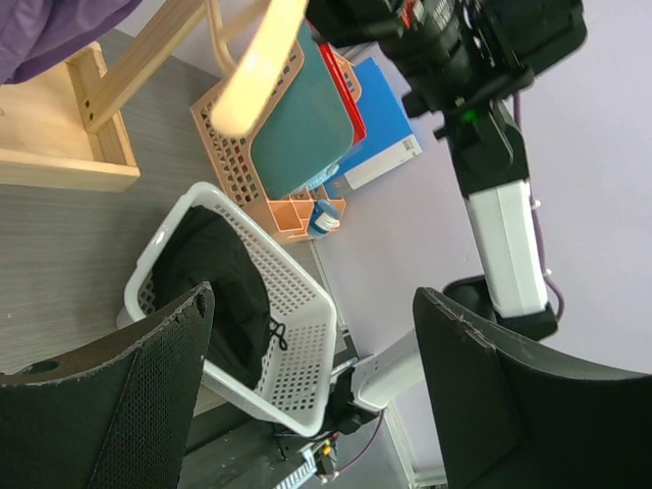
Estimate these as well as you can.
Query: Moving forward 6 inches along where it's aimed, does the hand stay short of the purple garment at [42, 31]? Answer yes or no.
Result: yes
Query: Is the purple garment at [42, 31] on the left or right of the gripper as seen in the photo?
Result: left
